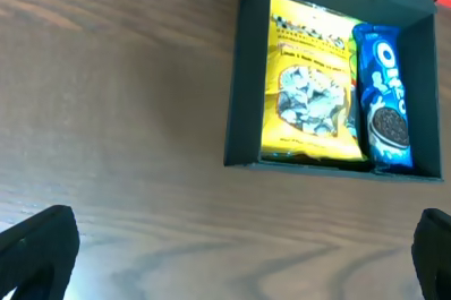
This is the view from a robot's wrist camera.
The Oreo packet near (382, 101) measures 1.9 inches across.
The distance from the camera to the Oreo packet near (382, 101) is 15.4 inches.
